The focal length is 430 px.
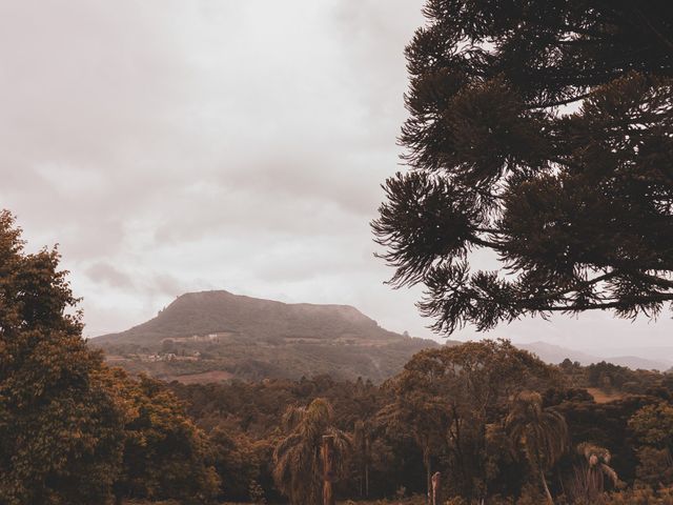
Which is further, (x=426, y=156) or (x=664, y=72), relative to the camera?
(x=426, y=156)

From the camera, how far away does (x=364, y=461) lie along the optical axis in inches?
1521

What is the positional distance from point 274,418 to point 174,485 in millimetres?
29653

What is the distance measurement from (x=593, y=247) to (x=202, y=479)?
78.6 ft

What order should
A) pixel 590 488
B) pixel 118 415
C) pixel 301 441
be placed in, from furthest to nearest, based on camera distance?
pixel 590 488 > pixel 301 441 > pixel 118 415

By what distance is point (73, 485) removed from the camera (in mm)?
11516

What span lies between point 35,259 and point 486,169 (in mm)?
11424

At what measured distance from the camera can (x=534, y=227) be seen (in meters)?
4.28

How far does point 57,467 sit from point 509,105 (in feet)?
39.2

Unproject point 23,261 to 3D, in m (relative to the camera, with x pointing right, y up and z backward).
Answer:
(-8.11, -0.23, -11.23)

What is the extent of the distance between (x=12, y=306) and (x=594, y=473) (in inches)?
1003

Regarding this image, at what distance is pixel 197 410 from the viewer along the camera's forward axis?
5100cm

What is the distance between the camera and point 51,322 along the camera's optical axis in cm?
1159

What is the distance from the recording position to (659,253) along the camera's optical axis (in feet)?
15.2

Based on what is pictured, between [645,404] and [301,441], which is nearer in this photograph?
[301,441]

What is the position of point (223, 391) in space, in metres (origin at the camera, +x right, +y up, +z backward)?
(-15.09, -18.60, -57.88)

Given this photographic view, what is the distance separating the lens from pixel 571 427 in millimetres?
34250

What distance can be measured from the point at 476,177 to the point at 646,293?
8.90 feet

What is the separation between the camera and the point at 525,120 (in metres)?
5.57

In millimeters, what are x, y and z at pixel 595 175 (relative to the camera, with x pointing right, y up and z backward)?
(2553, 761, -4270)

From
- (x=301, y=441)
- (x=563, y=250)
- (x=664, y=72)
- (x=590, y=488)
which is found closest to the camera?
(x=563, y=250)

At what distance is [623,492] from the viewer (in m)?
20.6

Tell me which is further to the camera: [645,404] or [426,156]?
[645,404]
